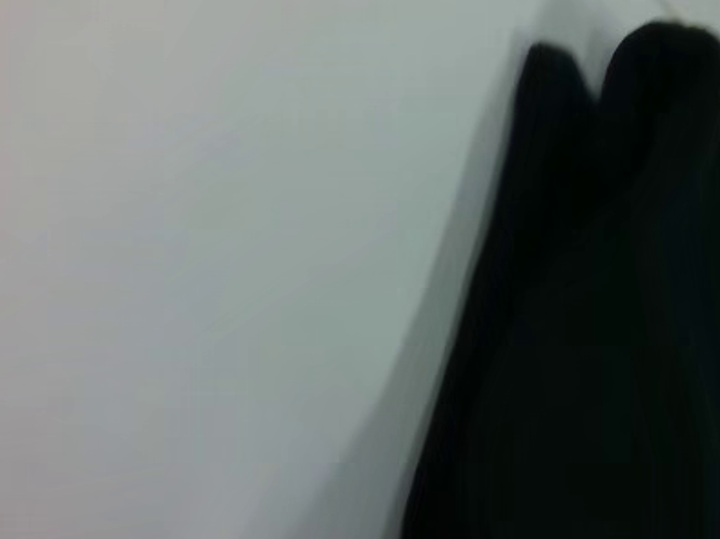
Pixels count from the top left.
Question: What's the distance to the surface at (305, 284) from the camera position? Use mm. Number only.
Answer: 219

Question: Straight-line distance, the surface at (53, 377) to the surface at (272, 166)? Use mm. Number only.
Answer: 66

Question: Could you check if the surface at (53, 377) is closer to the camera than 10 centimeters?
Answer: No

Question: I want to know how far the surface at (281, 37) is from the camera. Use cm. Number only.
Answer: 23.3

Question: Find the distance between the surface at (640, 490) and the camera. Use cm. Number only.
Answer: 25.0

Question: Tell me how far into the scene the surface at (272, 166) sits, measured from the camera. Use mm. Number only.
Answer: 222

